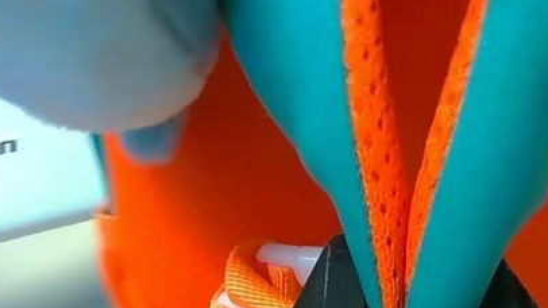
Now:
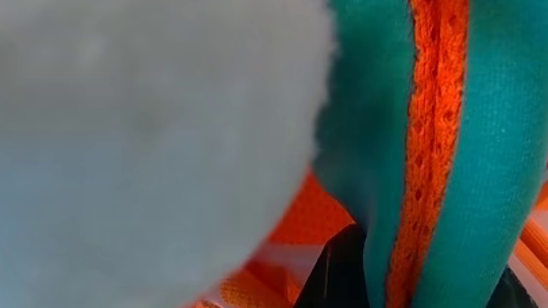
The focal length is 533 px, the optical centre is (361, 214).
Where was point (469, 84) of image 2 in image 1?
moved
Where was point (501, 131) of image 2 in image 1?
moved
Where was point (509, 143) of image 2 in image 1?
moved
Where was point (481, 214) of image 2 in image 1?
moved
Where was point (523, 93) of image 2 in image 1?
moved
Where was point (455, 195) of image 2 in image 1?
moved
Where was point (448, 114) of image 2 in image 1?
moved
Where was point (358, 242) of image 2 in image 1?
moved
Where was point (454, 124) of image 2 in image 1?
moved
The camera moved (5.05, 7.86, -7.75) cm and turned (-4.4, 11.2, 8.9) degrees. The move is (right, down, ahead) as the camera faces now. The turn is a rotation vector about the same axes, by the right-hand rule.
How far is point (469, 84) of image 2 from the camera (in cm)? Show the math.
In image 1: it moved, so can't triangulate
Depth: about 7.0 cm
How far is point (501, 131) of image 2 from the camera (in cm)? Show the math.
In image 1: it moved, so can't triangulate
Depth: about 7.2 cm
